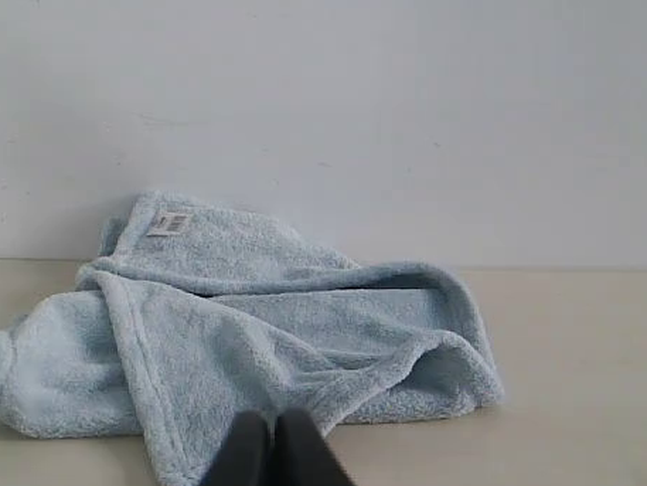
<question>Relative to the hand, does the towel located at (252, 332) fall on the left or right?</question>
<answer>Looks like left.</answer>
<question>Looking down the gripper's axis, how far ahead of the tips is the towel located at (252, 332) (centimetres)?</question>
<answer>Something like 36 cm.</answer>
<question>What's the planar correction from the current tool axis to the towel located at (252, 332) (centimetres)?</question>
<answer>It's 1 cm to the left and 15 cm down in the gripper's frame.</answer>
